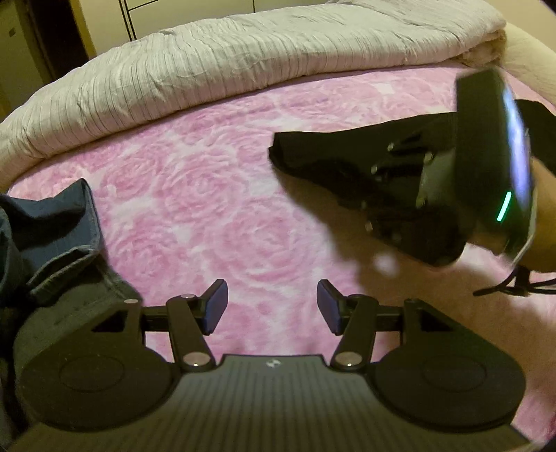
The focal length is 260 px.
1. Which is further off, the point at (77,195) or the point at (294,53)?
the point at (294,53)
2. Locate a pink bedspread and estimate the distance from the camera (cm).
(215,208), 37.7 cm
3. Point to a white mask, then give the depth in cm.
I can't spot any white mask.
